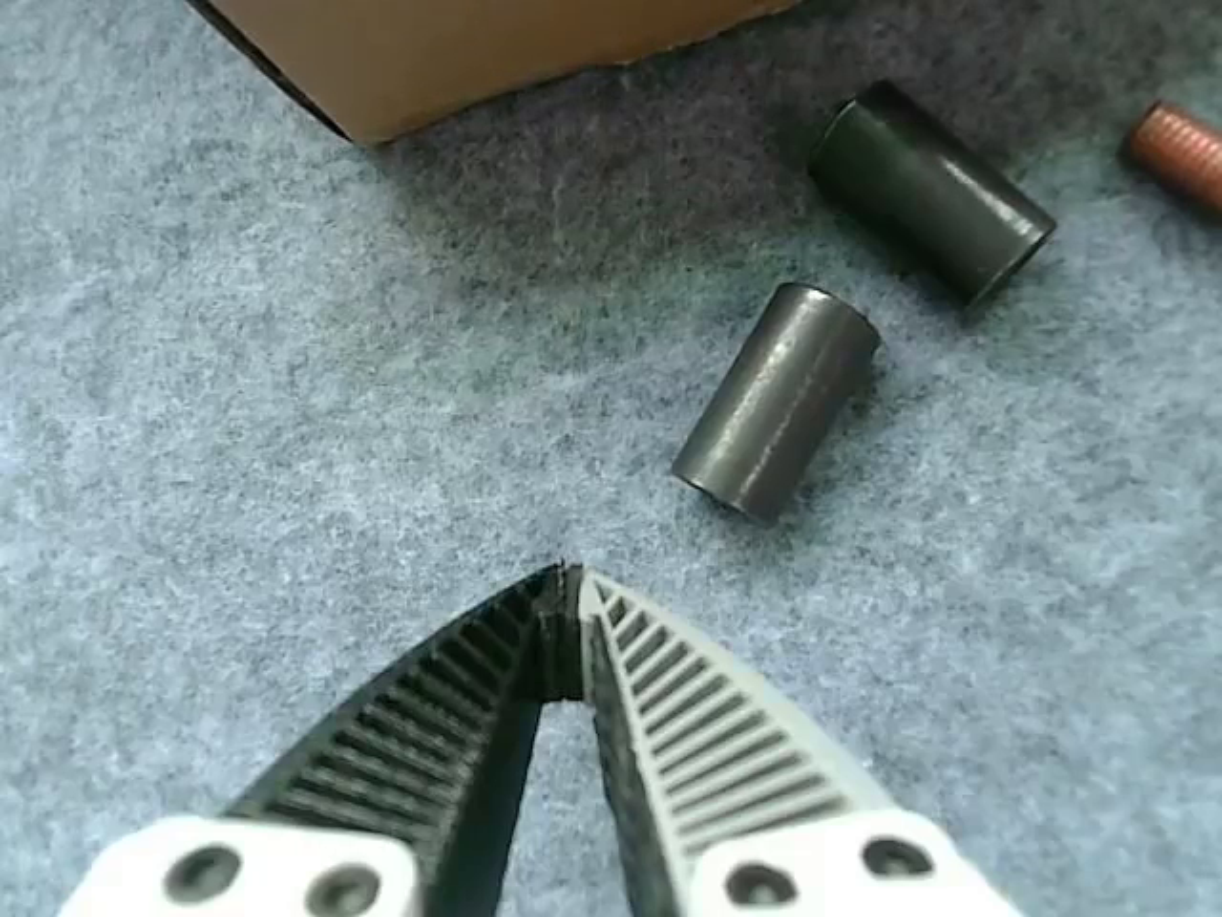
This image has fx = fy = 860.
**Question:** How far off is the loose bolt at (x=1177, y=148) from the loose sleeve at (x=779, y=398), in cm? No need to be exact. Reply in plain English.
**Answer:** From the loose sleeve at (x=779, y=398) to the loose bolt at (x=1177, y=148) it is 7 cm.

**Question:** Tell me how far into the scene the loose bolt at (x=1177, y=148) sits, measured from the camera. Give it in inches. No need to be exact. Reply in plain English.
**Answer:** The loose bolt at (x=1177, y=148) has a depth from the camera of 5 in.

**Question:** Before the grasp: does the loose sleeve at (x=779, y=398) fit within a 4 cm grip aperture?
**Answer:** yes

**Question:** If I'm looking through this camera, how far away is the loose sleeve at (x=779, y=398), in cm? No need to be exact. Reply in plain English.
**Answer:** Along the camera's viewing axis, the loose sleeve at (x=779, y=398) is 12 cm out.

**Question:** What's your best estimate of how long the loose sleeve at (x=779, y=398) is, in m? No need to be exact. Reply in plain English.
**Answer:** The estimated length of the loose sleeve at (x=779, y=398) is 0.03 m.

